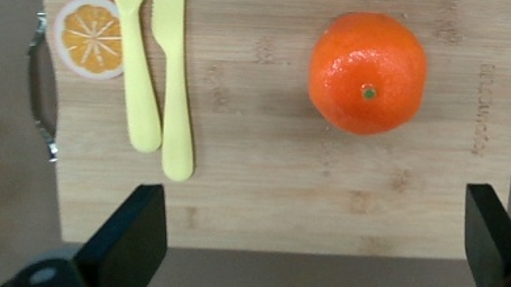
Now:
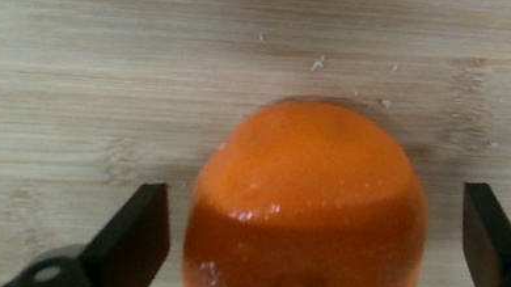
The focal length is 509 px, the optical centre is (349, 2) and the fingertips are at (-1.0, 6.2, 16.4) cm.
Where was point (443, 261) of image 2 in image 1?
[439, 104]
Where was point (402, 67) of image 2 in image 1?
out of view
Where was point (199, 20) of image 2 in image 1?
out of view
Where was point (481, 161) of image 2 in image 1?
[457, 47]
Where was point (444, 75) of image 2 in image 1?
[436, 0]
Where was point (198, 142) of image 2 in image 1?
[305, 38]
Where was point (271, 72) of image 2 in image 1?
[344, 0]
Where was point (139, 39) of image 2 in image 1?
out of view
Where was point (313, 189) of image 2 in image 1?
[373, 44]
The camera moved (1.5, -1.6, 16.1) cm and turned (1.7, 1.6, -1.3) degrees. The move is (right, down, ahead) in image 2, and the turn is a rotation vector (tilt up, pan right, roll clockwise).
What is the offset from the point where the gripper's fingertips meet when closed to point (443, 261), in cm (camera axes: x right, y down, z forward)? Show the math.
Same point in image 1: (439, 104)
Lens distortion: small
With the camera's turn undone = (439, 104) rotated by (-1.7, -1.6, 1.3) degrees = (422, 121)
Shift in y = 121 - 261 = -140 px
Pixels from centre = 121 - 2 = 119 px
Depth = (focal length · move down - pixels from centre · move ahead) / shift = (509 · (-1.6) - 119 · 16.1) / (-140) = (-814.4 - 1915.9) / (-140) = -2730.3 / (-140) = 19.5 cm
Right of the camera = (x - centre x) · depth / focal length = (443 - 349) · 19.5 / 509 = 3.6 cm
Down from the camera = (y - centre y) · depth / focal length = (261 - 2) · 19.5 / 509 = 9.9 cm
From the fingertips = (right, down, depth) - fingertips = (3.6, 9.9, 19.5) - (-1.0, 6.2, 16.4) = (4.6, 3.7, 3.1) cm
Is that point where the fingertips would close? no
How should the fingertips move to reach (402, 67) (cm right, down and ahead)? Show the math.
Same point in image 1: out of view, so can't triangulate
Estimated depth ≈ 18.1 cm
Right of the camera = (x - centre x) · depth / focal length = (402 - 349) · 18.1 / 509 = 1.9 cm
Down from the camera = (y - centre y) · depth / focal length = (67 - 2) · 18.1 / 509 = 2.3 cm
From the fingertips = (right, down, depth) - fingertips = (1.9, 2.3, 18.1) - (-1.0, 6.2, 16.4) = (2.9, -3.9, 1.7) cm
Is that point where the fingertips would close? no
